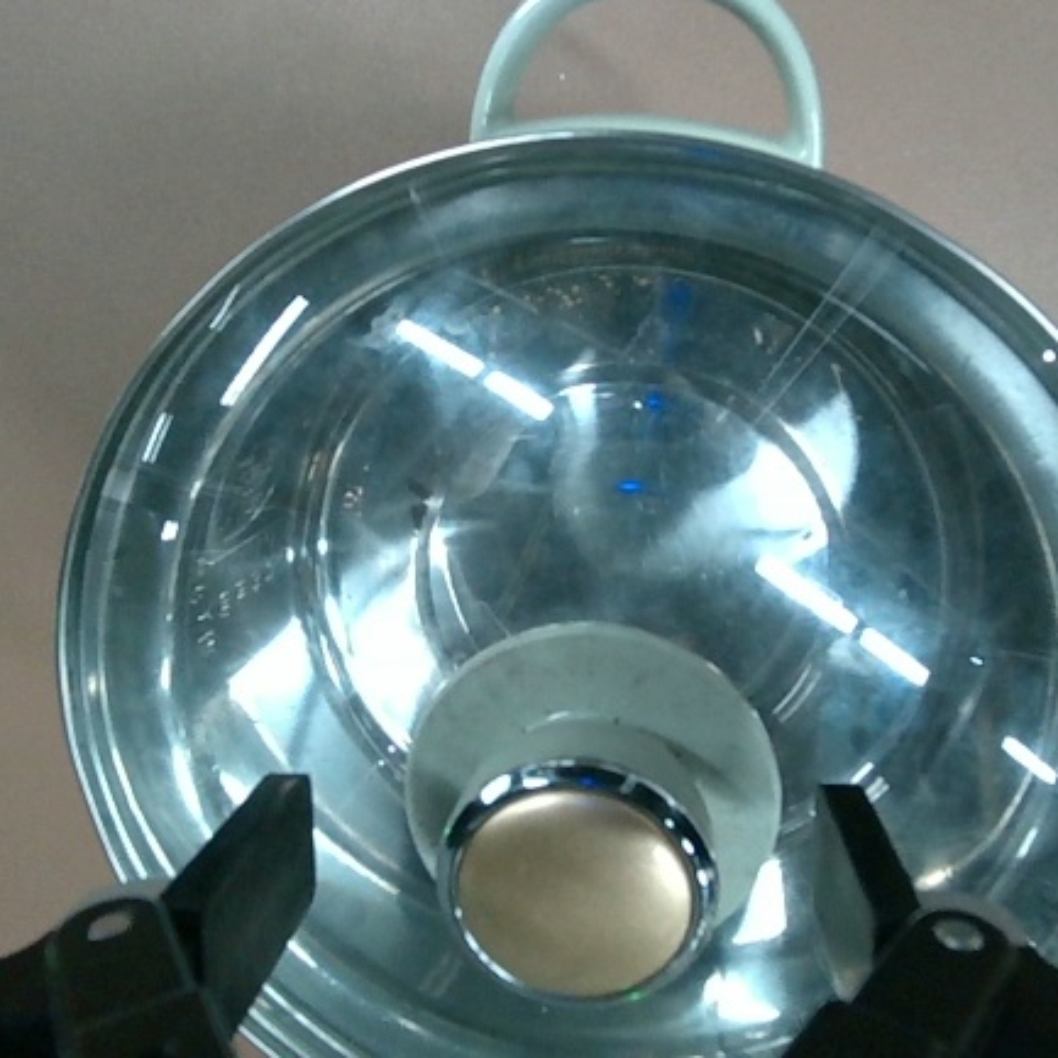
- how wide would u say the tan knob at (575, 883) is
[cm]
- 3.9 cm
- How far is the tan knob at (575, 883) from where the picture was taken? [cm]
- 14.9 cm
